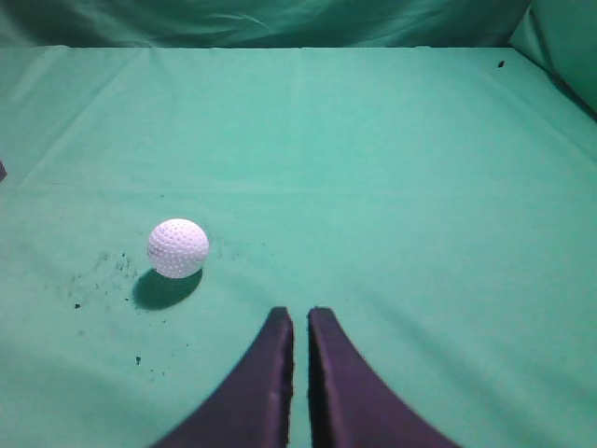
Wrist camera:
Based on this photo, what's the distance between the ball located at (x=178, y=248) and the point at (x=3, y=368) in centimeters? About 11.8 cm
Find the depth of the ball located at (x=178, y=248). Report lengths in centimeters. About 29.5 cm
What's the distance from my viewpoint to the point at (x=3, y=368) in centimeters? About 26.6 cm
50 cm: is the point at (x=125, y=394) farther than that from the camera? Nope
